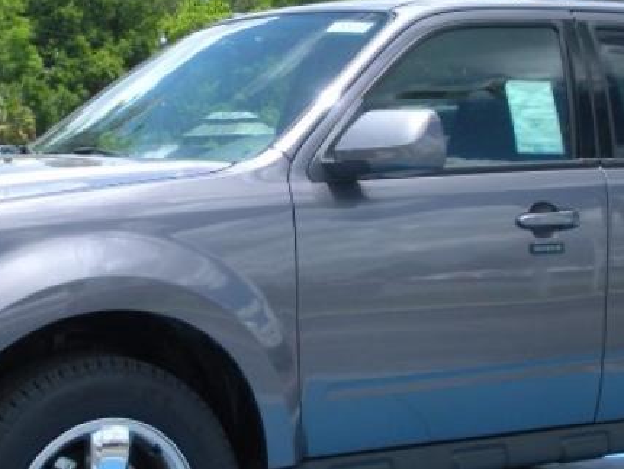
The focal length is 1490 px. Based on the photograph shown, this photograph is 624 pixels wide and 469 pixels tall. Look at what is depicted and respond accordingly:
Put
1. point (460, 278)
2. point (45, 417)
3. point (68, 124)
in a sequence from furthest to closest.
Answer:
point (68, 124)
point (460, 278)
point (45, 417)

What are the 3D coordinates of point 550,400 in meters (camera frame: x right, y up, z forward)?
(0.73, -0.51, 4.66)

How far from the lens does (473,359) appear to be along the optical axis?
14.6ft

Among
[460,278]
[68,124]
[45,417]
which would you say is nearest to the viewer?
[45,417]

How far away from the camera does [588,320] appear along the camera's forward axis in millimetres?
4696

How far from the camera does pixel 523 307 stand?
455 cm

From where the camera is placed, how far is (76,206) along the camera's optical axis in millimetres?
3885

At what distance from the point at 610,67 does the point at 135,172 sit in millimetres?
1772

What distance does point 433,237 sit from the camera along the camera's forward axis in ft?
14.4

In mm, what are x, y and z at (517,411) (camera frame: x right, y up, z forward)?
(623, -536, 4599)

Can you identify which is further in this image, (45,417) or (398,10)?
(398,10)

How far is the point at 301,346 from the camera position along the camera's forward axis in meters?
4.15

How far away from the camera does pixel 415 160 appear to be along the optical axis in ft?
13.6

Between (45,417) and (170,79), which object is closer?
(45,417)

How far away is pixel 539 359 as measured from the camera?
4.60 meters

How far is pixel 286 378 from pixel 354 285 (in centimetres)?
33

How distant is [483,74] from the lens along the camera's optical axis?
476 centimetres

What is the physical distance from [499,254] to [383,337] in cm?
48

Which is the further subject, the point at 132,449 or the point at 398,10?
the point at 398,10

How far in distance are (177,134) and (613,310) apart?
1475 mm

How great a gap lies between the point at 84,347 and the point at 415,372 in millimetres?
982

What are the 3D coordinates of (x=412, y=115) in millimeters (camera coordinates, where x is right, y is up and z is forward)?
(281, 332, 4166)

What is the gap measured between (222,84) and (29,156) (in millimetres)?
667
